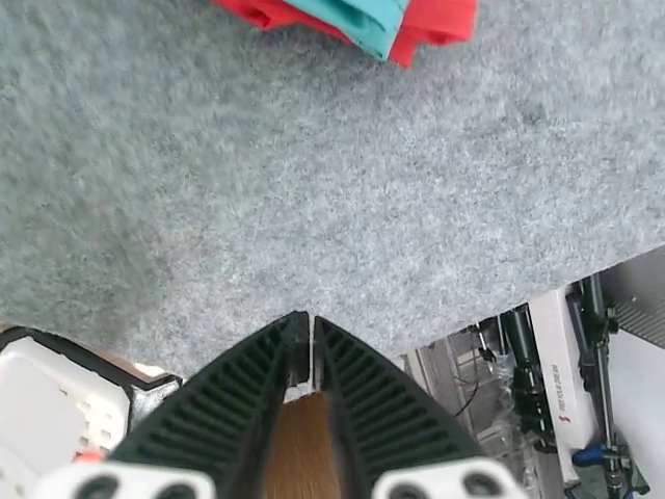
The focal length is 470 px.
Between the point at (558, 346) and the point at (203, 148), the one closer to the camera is the point at (203, 148).
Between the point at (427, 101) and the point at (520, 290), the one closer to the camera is the point at (427, 101).
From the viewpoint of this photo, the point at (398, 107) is 220 millimetres away.
